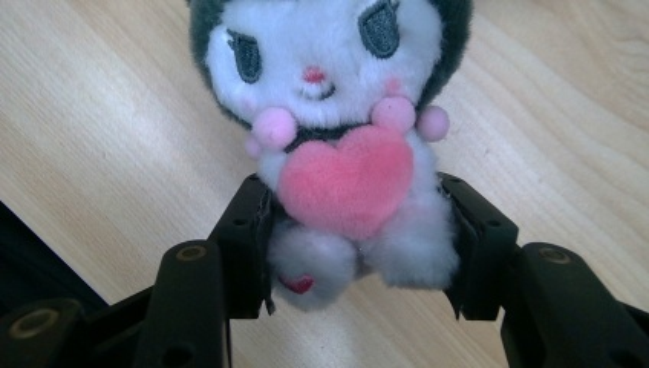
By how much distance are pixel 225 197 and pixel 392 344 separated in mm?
117

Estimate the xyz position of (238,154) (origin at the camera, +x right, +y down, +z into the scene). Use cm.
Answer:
(-4.3, -1.5, 16.6)

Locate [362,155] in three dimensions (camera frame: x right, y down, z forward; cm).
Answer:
(0.9, -0.6, 7.5)

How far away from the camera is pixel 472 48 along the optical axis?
167 mm

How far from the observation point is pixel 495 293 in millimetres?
77

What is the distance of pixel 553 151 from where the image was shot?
0.568 ft

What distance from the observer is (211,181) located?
0.166 metres

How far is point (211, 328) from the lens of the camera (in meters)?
0.051

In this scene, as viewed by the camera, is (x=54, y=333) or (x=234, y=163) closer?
(x=54, y=333)

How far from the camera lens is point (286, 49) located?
0.074m

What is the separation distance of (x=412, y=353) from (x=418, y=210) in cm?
13.0

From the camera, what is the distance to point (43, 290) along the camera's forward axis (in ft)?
0.559

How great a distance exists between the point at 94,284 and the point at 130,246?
0.089 feet

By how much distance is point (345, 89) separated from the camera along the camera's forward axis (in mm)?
76

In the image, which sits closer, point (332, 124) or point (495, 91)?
point (332, 124)

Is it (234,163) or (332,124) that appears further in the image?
(234,163)

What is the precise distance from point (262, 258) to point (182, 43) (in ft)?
0.431
